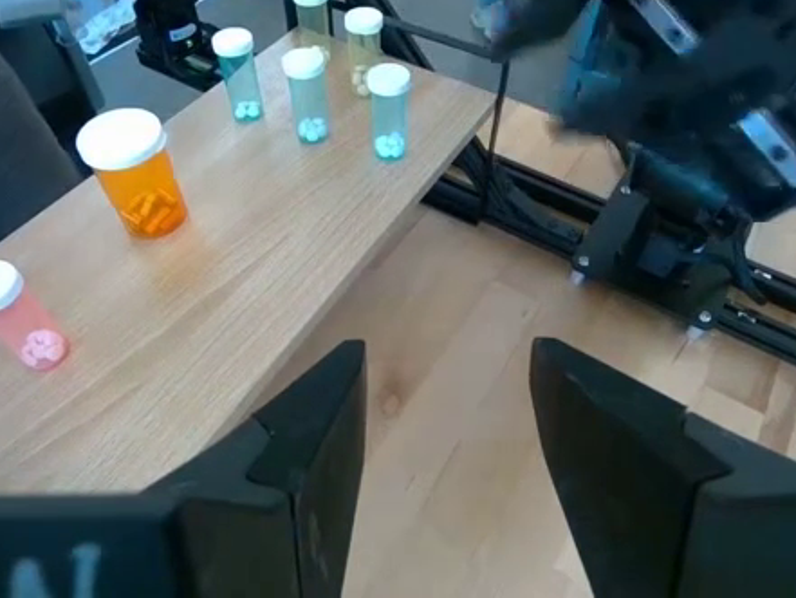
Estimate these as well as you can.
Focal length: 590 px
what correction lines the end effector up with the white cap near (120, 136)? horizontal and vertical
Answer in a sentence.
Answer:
Slide 0.165 meters to the left and 0.012 meters up.
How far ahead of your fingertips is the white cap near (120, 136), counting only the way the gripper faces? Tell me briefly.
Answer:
0.227 meters ahead.
